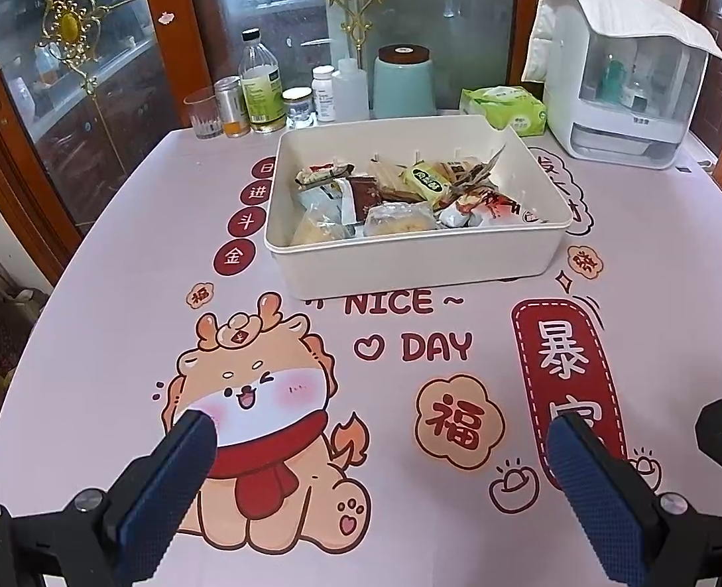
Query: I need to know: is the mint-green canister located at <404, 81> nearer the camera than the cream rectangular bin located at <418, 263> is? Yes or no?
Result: No.
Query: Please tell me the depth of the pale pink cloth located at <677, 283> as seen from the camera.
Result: Approximately 42.0 centimetres.
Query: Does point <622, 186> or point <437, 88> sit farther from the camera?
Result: Point <437, 88>.
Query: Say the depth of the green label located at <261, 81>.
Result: Approximately 63.4 centimetres.
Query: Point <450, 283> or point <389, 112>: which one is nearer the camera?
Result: Point <450, 283>.
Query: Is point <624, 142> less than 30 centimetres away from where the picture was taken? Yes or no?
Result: No.
